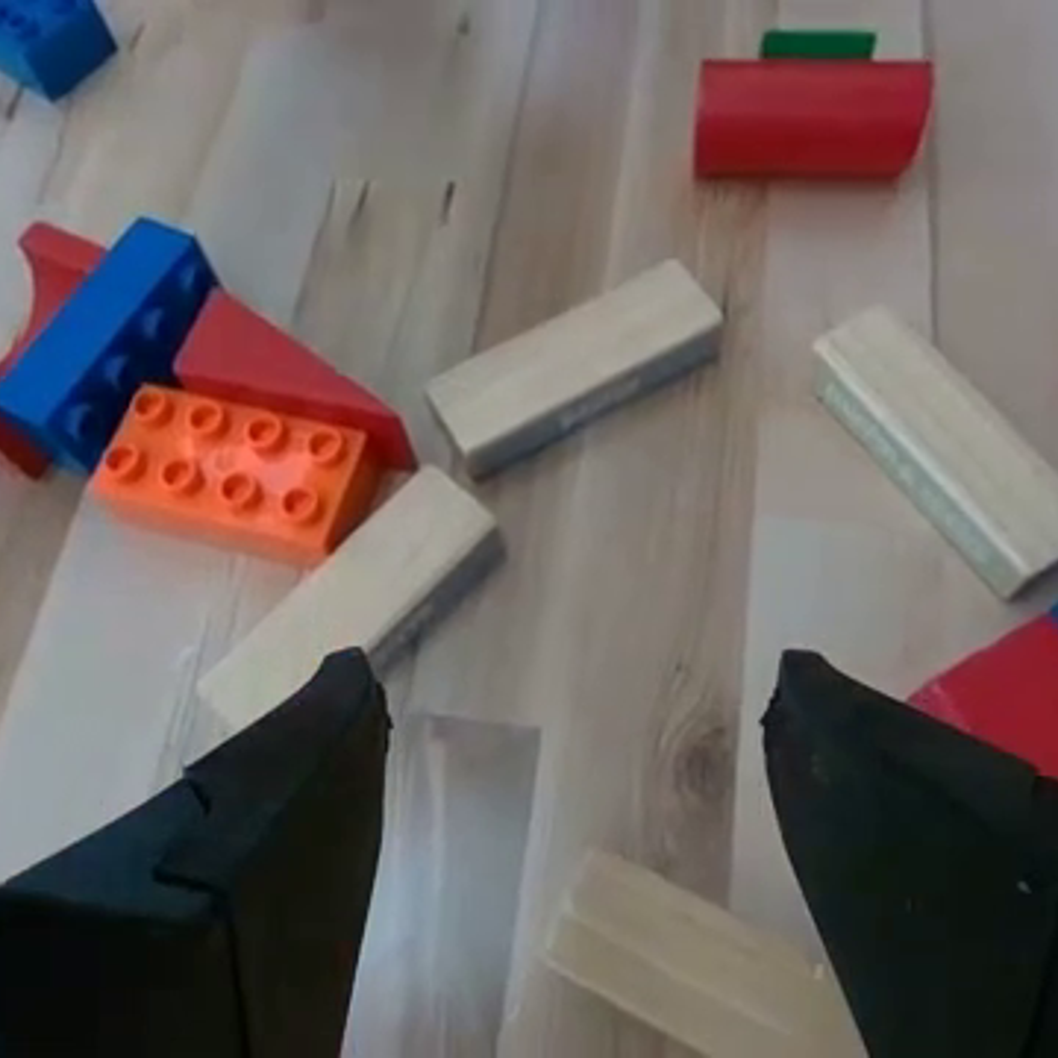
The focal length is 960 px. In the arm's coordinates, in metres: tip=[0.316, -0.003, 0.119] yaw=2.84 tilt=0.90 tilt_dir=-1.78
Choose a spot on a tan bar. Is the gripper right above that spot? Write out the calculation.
Tan bar: at (683, 956)
Spot straight below the gripper: (589, 881)
Error right in the picture ≈ 0.018 m
Error up in the picture ≈ -0.013 m
Picture right, in the arm's axes = (cos(yaw), sin(yaw)) = (cos(2.84), sin(2.84)) = (-0.955, 0.297)
Picture up, in the arm's axes = (-sin(yaw), cos(yaw)) = (-0.297, -0.955)
Move = error right × picture right + error up × picture up = 0.018 × (-0.955, 0.297) + (-0.013) × (-0.297, -0.955) = (-0.013, 0.018) m
Goal = tip + move = (0.316, -0.003) + (-0.013, 0.018) = (0.303, 0.015) m
Distance to move = √((-0.013)² + 0.018²) = 0.022 m
Lined up (within 0.02 m)? 0.022 ≥ 0.02, so no
